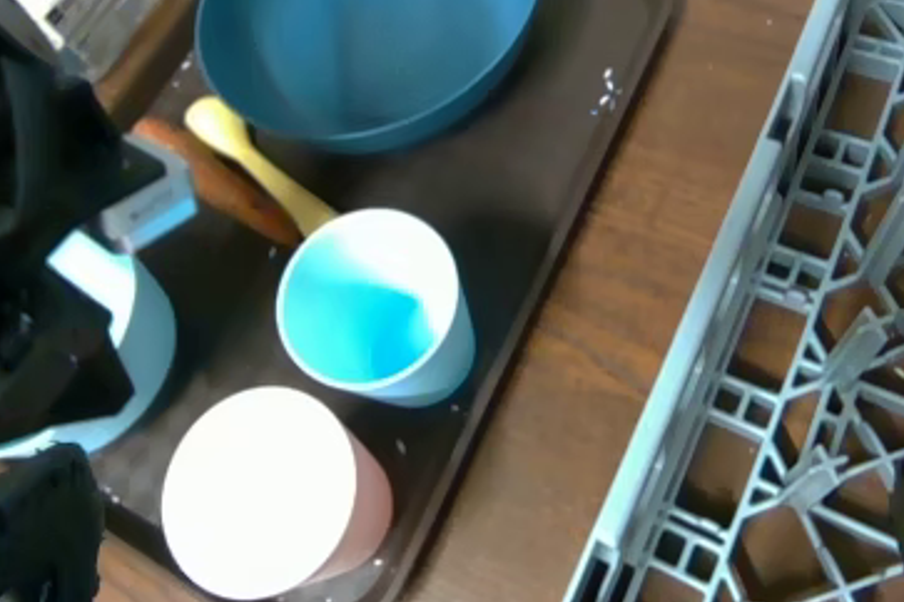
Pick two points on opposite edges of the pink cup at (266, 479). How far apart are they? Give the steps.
Real size ~ 7.6 cm
Edges: (238, 393), (302, 584)
Size in pixels = sqrt((302 - 238)**2 + (584 - 393)**2) = 201 px
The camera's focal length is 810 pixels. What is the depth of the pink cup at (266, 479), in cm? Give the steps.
Depth = focal length * real size / size in pixels = 810 * 7.6 / 201 = 30.6 cm
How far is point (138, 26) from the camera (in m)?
0.542
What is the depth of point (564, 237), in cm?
40.6
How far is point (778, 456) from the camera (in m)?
0.336
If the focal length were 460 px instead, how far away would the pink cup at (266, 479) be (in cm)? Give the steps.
Depth = focal length * real size / size in pixels = 460 * 7.6 / 201 = 17.4 cm
